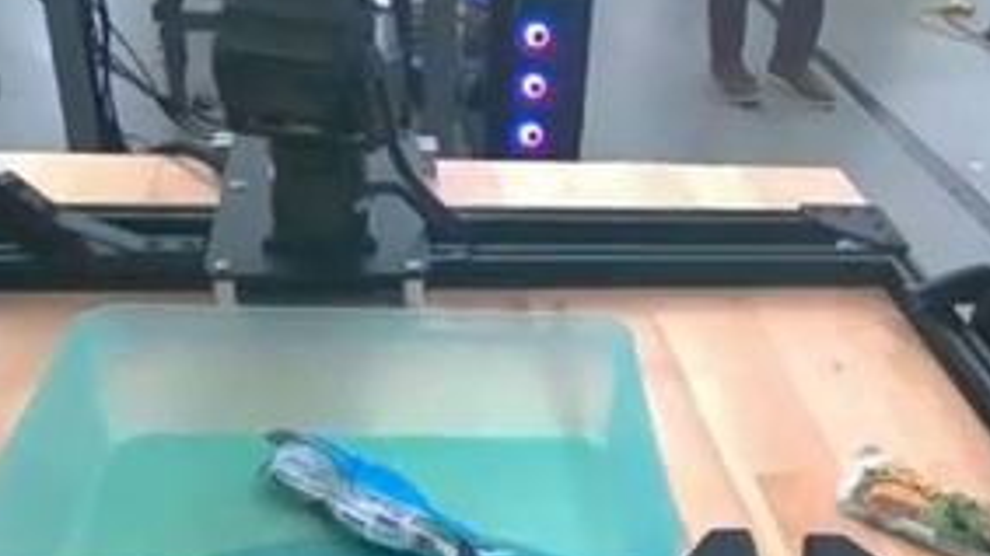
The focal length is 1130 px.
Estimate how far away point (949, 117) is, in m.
3.669
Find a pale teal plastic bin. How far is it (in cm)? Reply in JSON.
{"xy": [110, 477], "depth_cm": 51.9}
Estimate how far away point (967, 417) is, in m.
0.646
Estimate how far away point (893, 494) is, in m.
0.550
